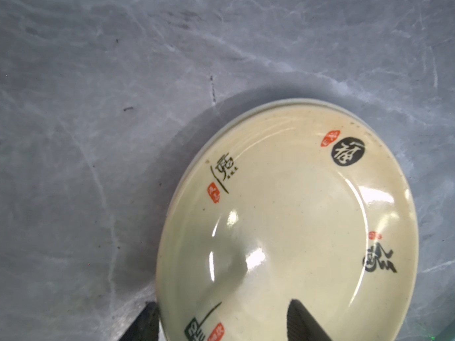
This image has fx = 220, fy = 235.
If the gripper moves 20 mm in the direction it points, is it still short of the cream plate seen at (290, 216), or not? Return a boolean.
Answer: True
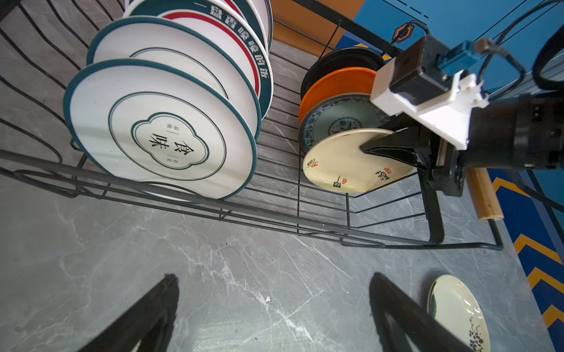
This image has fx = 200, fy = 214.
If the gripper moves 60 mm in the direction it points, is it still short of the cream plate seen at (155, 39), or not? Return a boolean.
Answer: True
